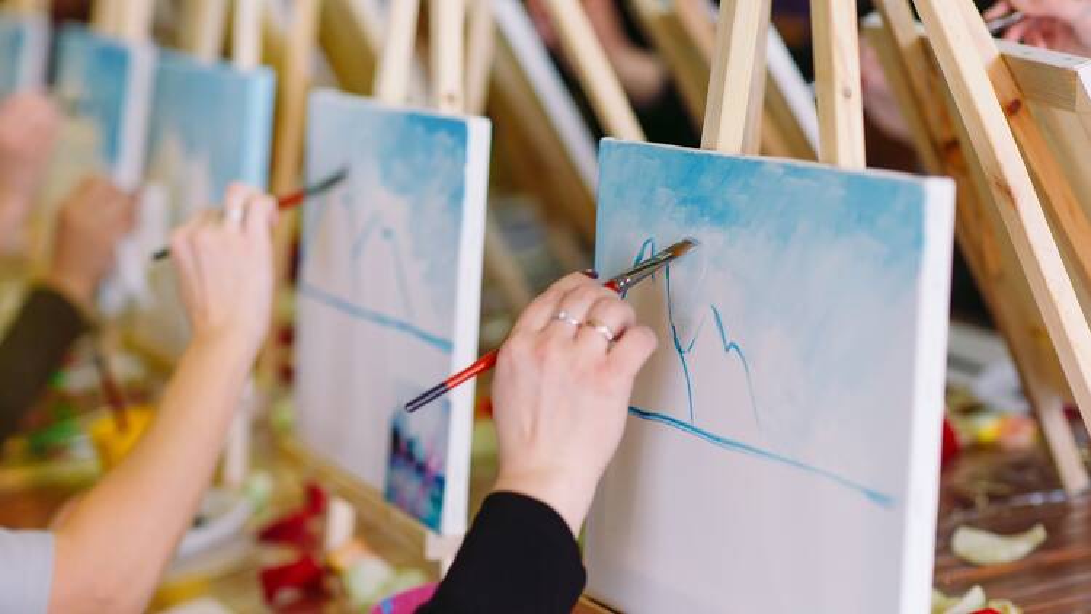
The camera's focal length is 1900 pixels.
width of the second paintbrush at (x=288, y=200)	1 centimeter
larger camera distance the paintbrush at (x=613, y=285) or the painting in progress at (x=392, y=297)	The painting in progress
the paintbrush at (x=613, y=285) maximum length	21 centimeters
